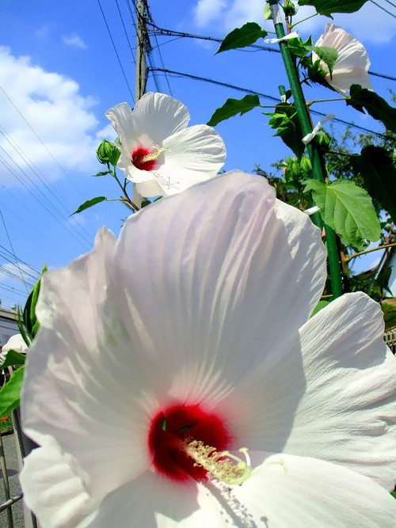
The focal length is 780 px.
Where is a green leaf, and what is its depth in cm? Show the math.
Pixel: (346, 210)
Edges: (315, 180), (375, 240)
Size in pixels = √((375 − 315)² + (240 − 180)²) = 85 px
True size ≈ 12.2 cm
Distance from the camera = focal length × true size ÷ size in pixels = 780 × 12.2 ÷ 85 = 112.0 cm
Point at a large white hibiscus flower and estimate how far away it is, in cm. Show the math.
Pixel: (165, 145)
Edges: (108, 112), (214, 175)
Size in pixels = √((214 − 108)² + (175 − 112)²) = 123 px
True size ≈ 16.1 cm
Distance from the camera = focal length × true size ÷ size in pixels = 780 × 16.1 ÷ 123 = 102.1 cm
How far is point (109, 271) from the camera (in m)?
0.59
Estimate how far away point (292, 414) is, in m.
0.67
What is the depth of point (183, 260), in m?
0.61
